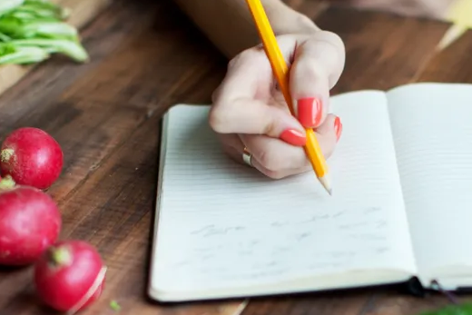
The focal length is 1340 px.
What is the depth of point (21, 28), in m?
0.907
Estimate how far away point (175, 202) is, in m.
0.757
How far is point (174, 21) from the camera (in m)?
0.986
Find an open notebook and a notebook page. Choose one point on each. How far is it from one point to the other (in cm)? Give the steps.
Open notebook: at (415, 201), depth ~ 74.0 cm
Notebook page: at (277, 215), depth ~ 73.9 cm
Gap in the image plane ~ 7.6 cm
Depth gap = 74.0 - 73.9 = 0.1 cm
Total distance = sqrt(gap in the image plane**2 + depth gap**2) = sqrt(7.6**2 + 0.1**2) = 7.6 cm
